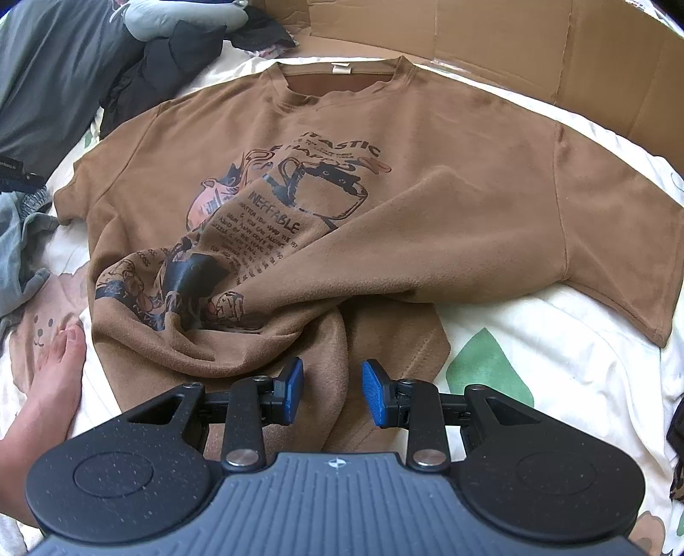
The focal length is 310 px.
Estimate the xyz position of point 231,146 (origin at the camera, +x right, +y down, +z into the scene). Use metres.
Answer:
(-0.122, -0.161, 0.319)

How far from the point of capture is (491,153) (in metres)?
0.260

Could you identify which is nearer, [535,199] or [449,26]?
[535,199]

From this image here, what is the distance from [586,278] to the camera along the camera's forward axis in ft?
0.619

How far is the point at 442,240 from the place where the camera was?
195 mm

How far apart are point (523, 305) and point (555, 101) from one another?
0.349m

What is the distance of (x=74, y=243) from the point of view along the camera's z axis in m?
0.316

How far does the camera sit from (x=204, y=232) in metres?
0.213

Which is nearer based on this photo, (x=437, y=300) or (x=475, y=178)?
(x=437, y=300)

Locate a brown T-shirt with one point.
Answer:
(448, 205)

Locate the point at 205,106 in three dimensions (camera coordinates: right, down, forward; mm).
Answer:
(-186, -255, 362)

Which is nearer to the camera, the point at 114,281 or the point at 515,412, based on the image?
the point at 515,412

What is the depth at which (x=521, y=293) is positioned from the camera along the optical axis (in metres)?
0.193

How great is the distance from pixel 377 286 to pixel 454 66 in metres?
0.451

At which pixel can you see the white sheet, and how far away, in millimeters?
(556, 356), 177 millimeters

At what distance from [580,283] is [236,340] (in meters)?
0.249

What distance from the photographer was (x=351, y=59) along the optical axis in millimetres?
393

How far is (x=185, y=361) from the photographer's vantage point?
0.523 ft
